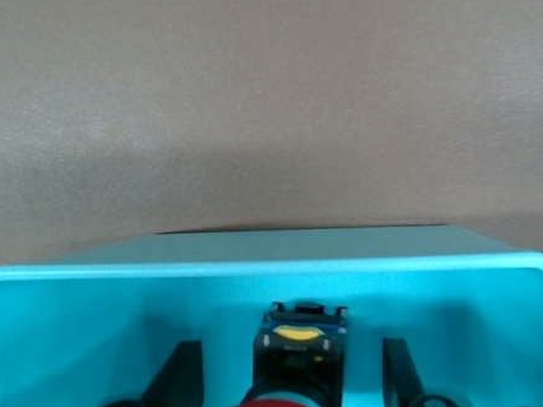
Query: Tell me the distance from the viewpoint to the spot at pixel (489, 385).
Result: About 150 mm.
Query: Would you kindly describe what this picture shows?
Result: The picture looks down on a turquoise bin against a plain brownish-grey surface, with a black object bearing a yellow oval mark inside it and dark gripper fingers at the bottom edge.
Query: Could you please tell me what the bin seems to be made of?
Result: The bin seems to be made of smooth plastic.
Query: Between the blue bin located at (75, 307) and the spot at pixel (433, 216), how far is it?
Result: approx 126 mm
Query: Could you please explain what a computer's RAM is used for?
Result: RAM temporarily holds the data and programs that a computer is currently using.
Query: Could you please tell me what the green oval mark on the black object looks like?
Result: The oval mark on the black object is actually yellow rather than green.
